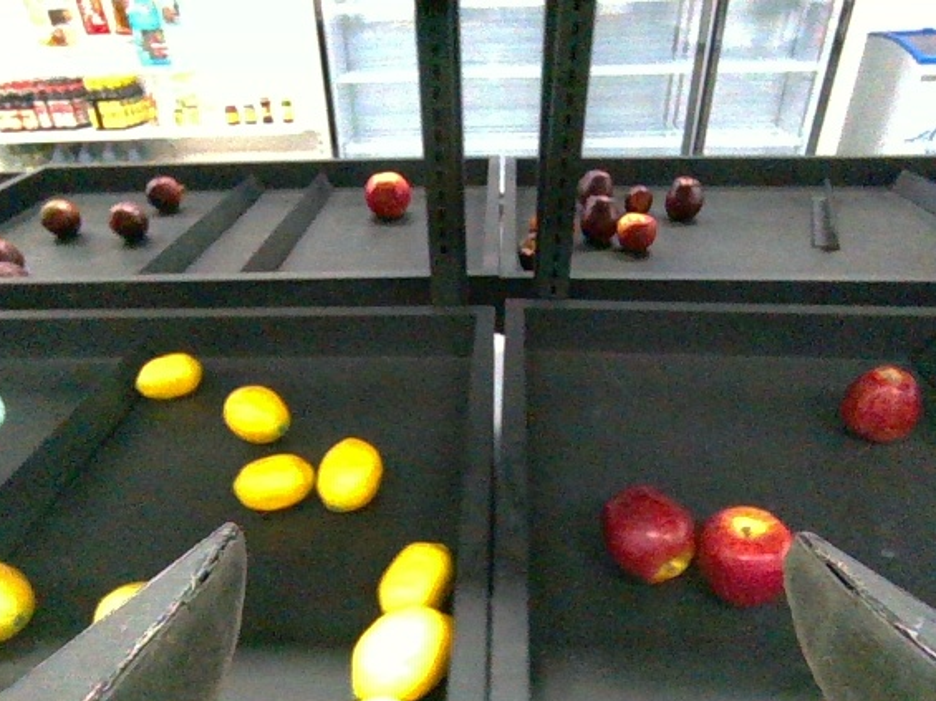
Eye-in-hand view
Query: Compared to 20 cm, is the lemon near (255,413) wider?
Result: nope
